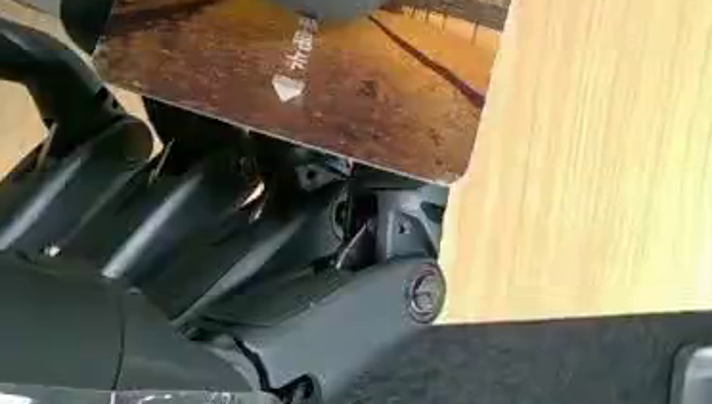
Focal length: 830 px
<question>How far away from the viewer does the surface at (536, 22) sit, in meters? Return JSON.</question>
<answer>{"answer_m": 0.27}</answer>
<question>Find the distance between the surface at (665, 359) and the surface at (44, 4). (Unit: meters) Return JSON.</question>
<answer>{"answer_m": 1.46}</answer>
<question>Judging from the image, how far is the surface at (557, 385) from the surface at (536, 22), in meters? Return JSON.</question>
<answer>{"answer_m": 1.18}</answer>
